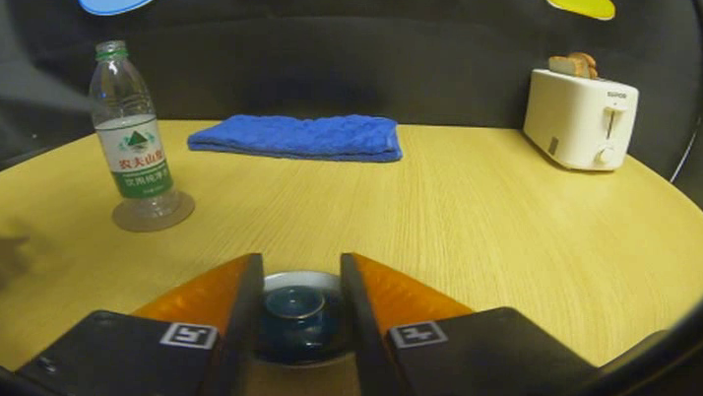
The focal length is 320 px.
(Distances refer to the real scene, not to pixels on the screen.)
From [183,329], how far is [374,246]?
0.22 metres

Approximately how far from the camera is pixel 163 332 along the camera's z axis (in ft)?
0.23

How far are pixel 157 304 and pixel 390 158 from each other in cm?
40.3

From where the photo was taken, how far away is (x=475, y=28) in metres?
0.44

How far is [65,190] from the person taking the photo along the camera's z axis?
0.33 m

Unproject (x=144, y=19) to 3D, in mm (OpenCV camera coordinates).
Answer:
(-411, -397, 431)

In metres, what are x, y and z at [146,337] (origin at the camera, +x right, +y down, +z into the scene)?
(-0.052, 0.046, 0.064)

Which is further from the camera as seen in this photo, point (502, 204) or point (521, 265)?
point (502, 204)

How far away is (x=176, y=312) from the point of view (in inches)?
3.44

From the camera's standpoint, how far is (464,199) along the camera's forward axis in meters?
0.36

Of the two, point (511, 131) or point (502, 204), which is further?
point (511, 131)

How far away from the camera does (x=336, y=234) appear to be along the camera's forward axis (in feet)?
0.98

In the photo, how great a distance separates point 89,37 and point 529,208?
914mm

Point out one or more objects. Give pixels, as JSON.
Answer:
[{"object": "small dark blue lid knob", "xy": [295, 302]}]

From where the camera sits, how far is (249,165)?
44.5 cm

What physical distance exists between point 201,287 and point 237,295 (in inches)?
0.61

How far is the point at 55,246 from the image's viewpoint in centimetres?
22.4

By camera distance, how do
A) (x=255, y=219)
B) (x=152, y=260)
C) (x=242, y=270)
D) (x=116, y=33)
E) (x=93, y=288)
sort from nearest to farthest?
(x=242, y=270), (x=93, y=288), (x=152, y=260), (x=255, y=219), (x=116, y=33)
